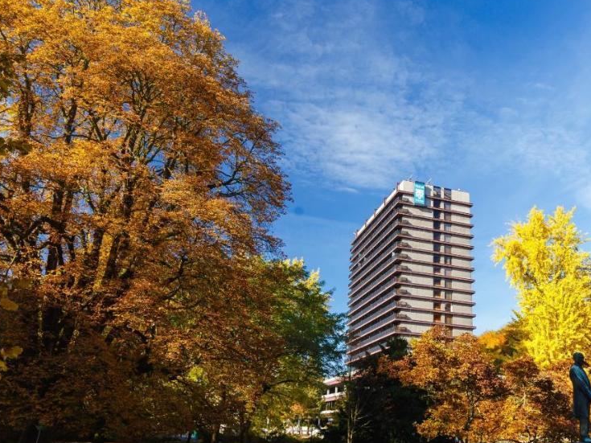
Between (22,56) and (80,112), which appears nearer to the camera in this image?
(22,56)

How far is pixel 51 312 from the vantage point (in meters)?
19.9

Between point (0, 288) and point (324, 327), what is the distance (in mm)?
34355

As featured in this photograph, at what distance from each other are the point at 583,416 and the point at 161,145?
17.5 metres

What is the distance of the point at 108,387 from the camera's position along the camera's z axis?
16.9 m

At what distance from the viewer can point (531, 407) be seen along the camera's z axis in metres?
17.6

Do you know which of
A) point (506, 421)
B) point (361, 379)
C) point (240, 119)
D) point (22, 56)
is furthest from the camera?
point (361, 379)

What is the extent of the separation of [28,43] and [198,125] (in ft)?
19.9

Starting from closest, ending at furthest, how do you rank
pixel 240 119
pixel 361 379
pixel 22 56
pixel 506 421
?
pixel 22 56 → pixel 506 421 → pixel 240 119 → pixel 361 379

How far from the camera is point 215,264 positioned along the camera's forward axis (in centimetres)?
1786

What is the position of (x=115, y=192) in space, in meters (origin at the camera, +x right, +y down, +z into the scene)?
(-6.26, -0.93, 19.57)

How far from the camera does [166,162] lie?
21284 mm

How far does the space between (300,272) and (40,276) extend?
23.1 m

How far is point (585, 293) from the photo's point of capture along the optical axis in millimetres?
25764

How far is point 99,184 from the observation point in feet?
61.4

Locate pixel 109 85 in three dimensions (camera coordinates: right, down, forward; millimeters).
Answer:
(-5919, -4350, 18376)

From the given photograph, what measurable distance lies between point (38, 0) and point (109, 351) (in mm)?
12827

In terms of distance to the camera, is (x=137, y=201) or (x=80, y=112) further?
(x=80, y=112)

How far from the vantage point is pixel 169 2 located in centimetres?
2158

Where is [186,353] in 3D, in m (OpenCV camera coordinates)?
(-3.75, 4.71, 18.50)

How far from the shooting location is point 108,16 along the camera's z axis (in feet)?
65.6

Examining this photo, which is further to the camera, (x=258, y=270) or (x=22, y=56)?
(x=258, y=270)

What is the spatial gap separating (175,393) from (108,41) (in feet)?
39.4
